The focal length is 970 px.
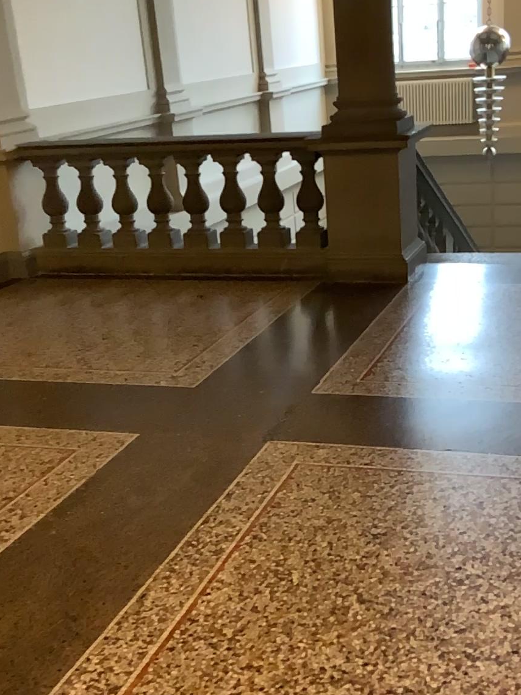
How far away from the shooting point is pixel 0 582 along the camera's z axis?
9.65 feet

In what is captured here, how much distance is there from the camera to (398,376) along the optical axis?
4352mm

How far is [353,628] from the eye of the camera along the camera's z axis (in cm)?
254

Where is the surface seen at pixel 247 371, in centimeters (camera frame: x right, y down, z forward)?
(-6, 12, 456)

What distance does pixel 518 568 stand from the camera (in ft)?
8.95

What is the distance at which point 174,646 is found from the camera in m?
2.53

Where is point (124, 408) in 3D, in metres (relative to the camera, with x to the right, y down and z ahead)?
(-0.59, 0.27, 4.24)

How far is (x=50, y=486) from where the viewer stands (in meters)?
3.57

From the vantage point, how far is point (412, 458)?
138 inches

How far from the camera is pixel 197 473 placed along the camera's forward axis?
3.55 meters

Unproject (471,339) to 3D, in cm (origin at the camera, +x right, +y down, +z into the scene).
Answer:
(105, -4, 478)

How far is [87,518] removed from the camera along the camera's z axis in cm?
329
